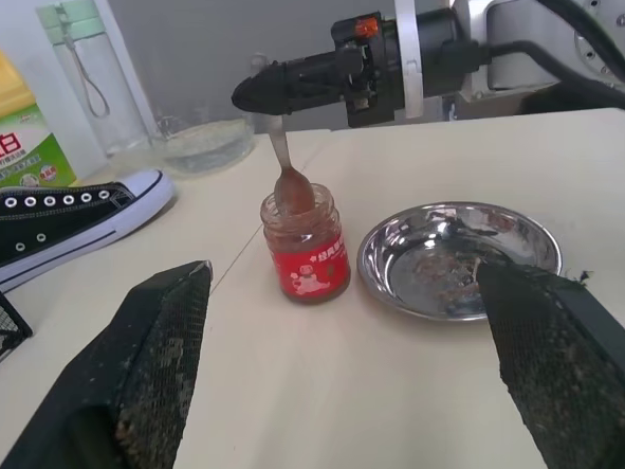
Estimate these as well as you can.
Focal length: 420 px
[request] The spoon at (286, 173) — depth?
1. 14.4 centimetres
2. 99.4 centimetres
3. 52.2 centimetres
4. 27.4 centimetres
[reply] 4.
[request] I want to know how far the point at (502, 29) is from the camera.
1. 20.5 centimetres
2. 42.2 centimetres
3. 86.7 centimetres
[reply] 1.
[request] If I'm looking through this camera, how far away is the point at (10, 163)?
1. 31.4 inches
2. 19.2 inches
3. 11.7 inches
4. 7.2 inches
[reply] 2.
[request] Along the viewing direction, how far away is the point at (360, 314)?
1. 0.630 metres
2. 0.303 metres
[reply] 2.
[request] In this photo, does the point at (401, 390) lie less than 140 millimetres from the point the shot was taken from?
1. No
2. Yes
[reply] 1.
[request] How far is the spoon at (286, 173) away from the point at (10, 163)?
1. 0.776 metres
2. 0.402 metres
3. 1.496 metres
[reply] 2.
